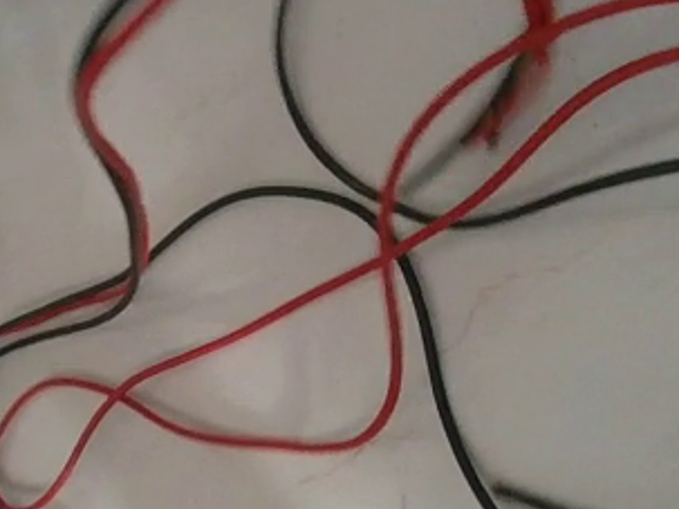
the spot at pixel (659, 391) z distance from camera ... 21.9 cm
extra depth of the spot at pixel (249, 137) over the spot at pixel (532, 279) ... 5.3 cm
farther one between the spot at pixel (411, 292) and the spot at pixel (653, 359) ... The spot at pixel (411, 292)
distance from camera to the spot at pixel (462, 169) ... 25.1 cm
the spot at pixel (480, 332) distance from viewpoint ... 24.4 cm
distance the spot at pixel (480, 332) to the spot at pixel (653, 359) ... 4.4 cm
